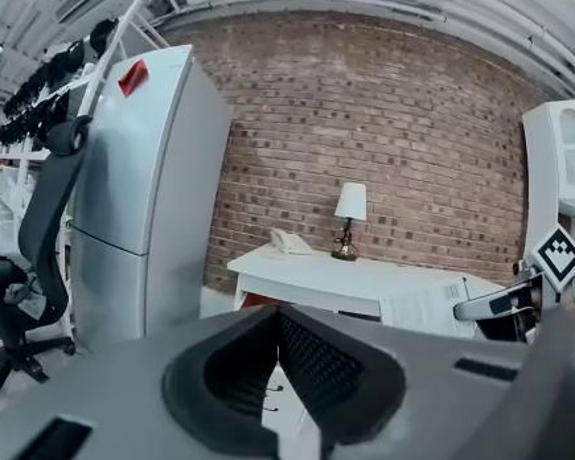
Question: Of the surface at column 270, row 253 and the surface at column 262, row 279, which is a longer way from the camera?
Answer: In this photo, of the surface at column 270, row 253 and the surface at column 262, row 279, the more distant one is the surface at column 270, row 253.

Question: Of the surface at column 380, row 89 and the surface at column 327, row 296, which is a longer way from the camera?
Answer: In this photo, of the surface at column 380, row 89 and the surface at column 327, row 296, the more distant one is the surface at column 380, row 89.

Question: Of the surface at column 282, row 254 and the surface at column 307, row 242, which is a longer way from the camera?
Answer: In this photo, of the surface at column 282, row 254 and the surface at column 307, row 242, the more distant one is the surface at column 307, row 242.

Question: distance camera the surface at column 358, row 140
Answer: The depth of the surface at column 358, row 140 is 106.4 cm.

